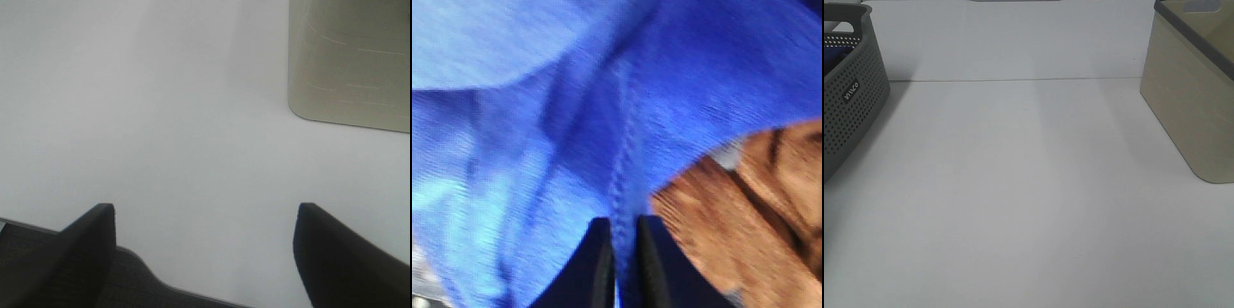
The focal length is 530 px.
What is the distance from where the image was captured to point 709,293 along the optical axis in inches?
3.29

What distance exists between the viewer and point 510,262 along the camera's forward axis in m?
0.187

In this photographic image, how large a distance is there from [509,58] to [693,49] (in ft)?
0.187

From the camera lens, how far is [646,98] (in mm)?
165

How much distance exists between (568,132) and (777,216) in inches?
3.33

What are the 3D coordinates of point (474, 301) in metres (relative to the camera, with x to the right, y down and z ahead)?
(-0.049, 0.051, 0.187)

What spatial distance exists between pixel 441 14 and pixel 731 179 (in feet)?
0.390

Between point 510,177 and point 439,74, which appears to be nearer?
point 439,74

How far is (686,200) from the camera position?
0.640ft

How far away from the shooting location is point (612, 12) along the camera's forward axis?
0.148m

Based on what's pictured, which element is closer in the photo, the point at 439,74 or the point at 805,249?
the point at 439,74

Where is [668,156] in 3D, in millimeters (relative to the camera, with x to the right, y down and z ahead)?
(16, 1, 170)

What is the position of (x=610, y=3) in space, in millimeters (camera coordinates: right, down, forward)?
(-2, -40, 145)

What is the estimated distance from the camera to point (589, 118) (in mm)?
169

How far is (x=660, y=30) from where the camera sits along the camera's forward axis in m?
0.161

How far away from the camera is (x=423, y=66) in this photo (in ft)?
0.421

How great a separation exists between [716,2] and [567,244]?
8.9 cm

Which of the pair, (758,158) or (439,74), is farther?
(758,158)

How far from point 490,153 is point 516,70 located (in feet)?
0.157

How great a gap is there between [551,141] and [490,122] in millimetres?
21

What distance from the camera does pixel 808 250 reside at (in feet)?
0.651
